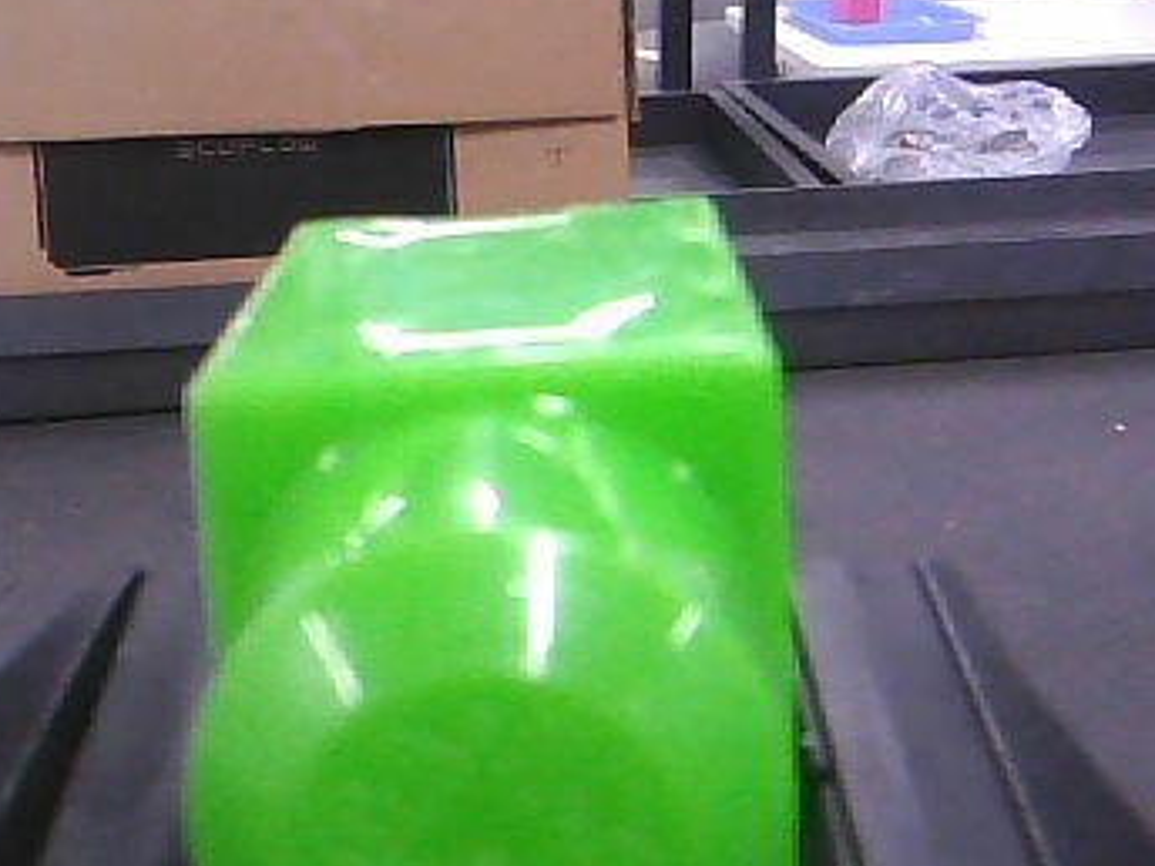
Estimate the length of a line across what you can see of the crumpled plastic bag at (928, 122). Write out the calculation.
Actual size ≈ 26.4 cm
Edge pixels: (830, 127), (1088, 115)
Size in pixels = √((1088 − 830)² + (127 − 115)²) = 258 px
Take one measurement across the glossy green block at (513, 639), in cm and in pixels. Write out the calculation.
Actual size ≈ 3.1 cm
Edge pixels: (209, 639), (794, 639)
Size in pixels = 794 − 209 = 585 px
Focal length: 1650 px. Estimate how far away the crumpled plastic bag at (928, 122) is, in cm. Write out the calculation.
Depth = focal length × actual size ÷ size in pixels = 1650 × 26.4 ÷ 258 = 168.8 cm
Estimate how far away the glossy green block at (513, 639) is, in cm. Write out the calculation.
Depth = focal length × actual size ÷ size in pixels = 1650 × 3.1 ÷ 585 = 8.7 cm
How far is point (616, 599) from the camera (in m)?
0.08
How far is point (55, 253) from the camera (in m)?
0.95
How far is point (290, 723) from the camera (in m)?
0.08
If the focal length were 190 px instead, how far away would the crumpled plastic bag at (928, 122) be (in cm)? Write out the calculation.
Depth = focal length × actual size ÷ size in pixels = 190 × 26.4 ÷ 258 = 19.4 cm
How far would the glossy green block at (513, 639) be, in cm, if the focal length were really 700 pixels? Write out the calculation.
Depth = focal length × actual size ÷ size in pixels = 700 × 3.1 ÷ 585 = 3.7 cm
